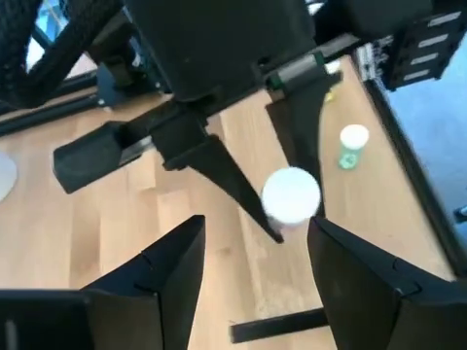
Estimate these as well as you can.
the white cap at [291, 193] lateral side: right
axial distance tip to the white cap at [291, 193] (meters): 0.041
